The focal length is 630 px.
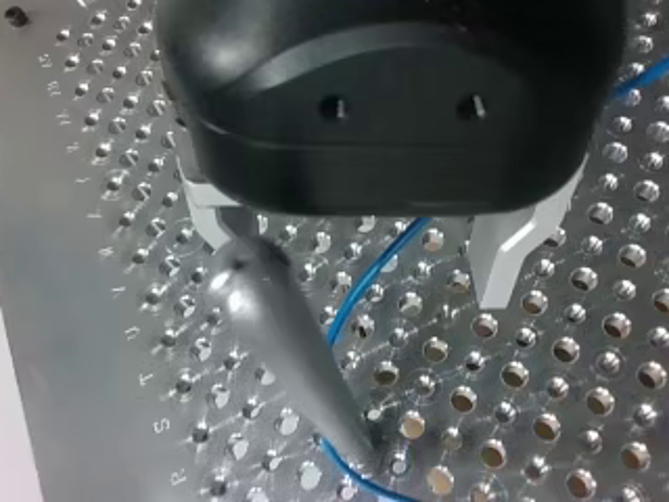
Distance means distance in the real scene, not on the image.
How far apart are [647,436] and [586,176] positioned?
10.0cm

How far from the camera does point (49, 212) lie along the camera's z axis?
0.281 m

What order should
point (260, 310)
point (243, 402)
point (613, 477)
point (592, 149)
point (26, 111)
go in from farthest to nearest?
1. point (26, 111)
2. point (592, 149)
3. point (243, 402)
4. point (613, 477)
5. point (260, 310)

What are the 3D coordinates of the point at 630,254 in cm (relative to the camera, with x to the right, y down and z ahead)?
(11.0, 0.1, 23.9)

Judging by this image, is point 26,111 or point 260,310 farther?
point 26,111

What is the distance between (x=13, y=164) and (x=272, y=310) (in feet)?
0.853

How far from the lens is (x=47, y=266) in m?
0.269

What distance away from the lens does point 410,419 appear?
8.76 inches

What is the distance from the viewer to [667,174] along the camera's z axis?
25.1cm

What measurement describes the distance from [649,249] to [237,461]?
0.169 m

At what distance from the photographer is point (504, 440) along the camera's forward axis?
216 mm

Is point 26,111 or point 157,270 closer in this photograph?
point 157,270

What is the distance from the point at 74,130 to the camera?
29.9cm

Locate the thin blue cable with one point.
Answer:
(366, 281)

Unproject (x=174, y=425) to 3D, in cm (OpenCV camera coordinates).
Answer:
(-5.9, 6.5, 23.2)

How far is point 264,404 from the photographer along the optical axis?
23.1 centimetres

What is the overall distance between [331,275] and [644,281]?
0.115 m

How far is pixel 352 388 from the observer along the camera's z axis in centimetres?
23.0
